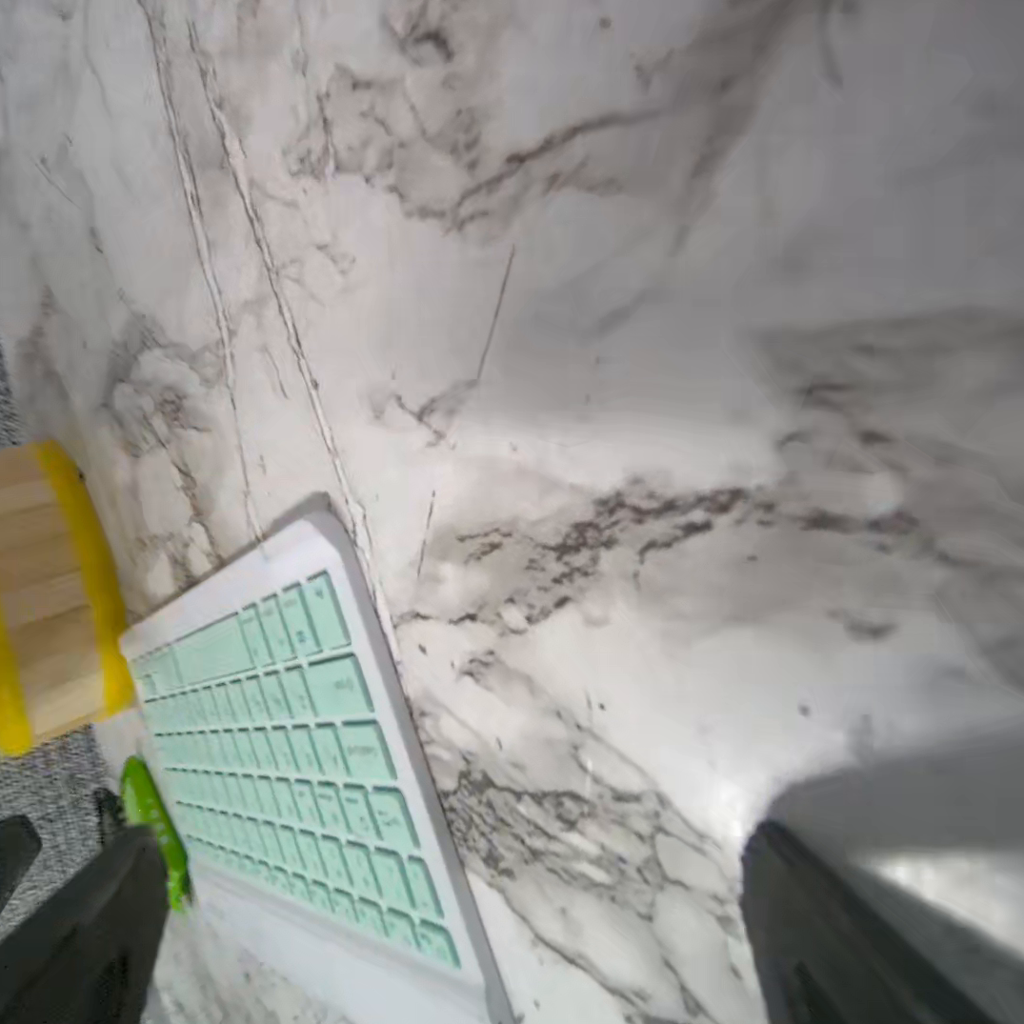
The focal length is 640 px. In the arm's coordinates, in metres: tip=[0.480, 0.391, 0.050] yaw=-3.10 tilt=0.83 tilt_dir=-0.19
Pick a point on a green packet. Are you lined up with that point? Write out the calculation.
Green packet: at (137, 775)
Going straight down, the gripper lands at: (606, 762)
Error right in the picture ≈ -0.326 m
Error up in the picture ≈ -0.185 m
Picture right, in the arm's axes = (cos(yaw), sin(yaw)) = (cos(-3.10), sin(-3.10)) = (-0.999, -0.042)
Picture up, in the arm's axes = (-sin(yaw), cos(yaw)) = (0.042, -0.999)
Move = error right * picture right + error up * picture up = -0.326 * (-0.999, -0.042) + (-0.185) * (0.042, -0.999) = (0.318, 0.199) m
Goal = tip + move = (0.480, 0.391) + (0.318, 0.199) = (0.798, 0.590) m
Length of the move = sqrt(0.318^2 + 0.199^2) = 0.375 m
Lined up (within 0.02 m)? 0.375 >= 0.02, so no
